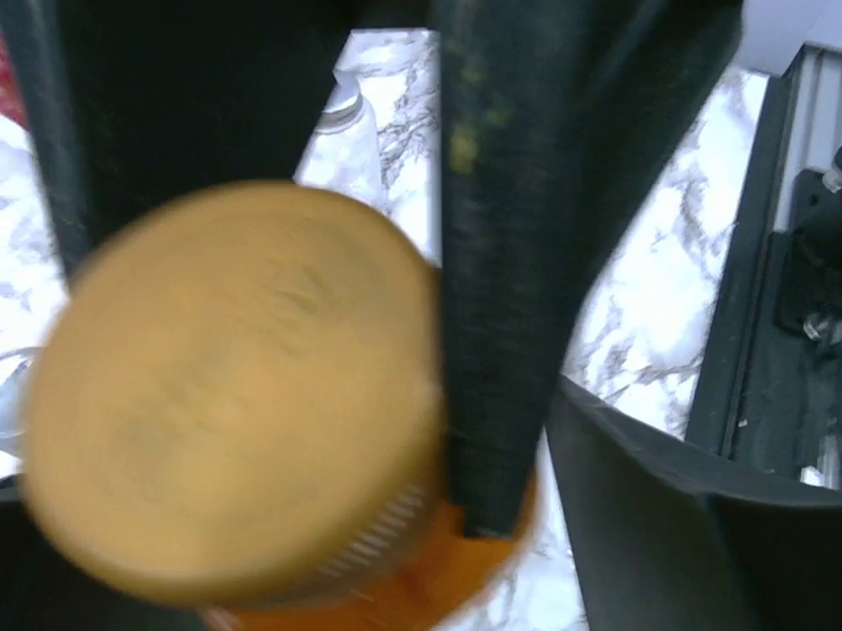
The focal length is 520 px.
Input: Which side edge of the image is the orange-gold cap seen at (x=234, y=410) close to, left or right?
Output: Left
Input: By the rule that equal-sized things look smaller with distance, which of two equal-sized objects at these positions would seem smallest, the bottle seen at (x=340, y=161) or the orange-gold cap seen at (x=234, y=410)?
Output: The bottle
Input: After rotating the image 180 degrees, would the bottle seen at (x=340, y=161) be shown higher than the orange-gold cap seen at (x=234, y=410)?
Output: No
Input: With the camera held level facing south, which way from centre lies the orange-gold cap seen at (x=234, y=410), west or east?
Output: East
